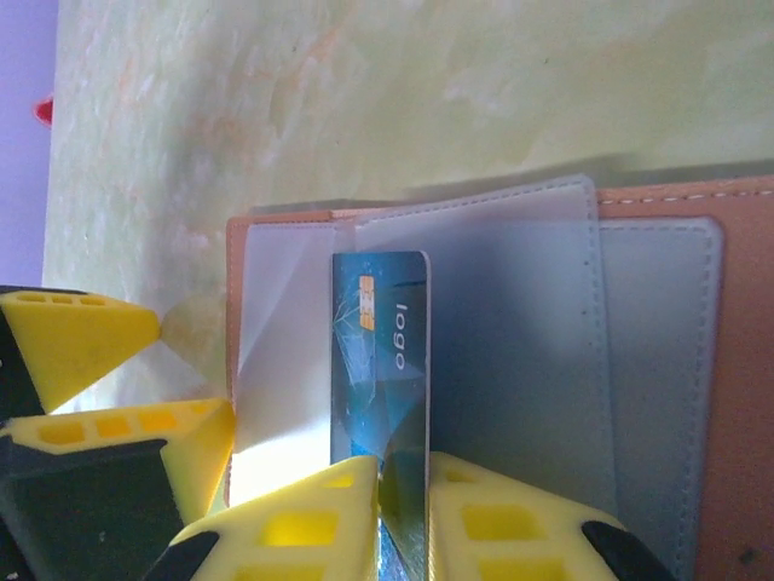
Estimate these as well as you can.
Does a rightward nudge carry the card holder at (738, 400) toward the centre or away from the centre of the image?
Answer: Away from the centre.
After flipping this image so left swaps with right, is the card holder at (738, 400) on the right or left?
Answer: Left.
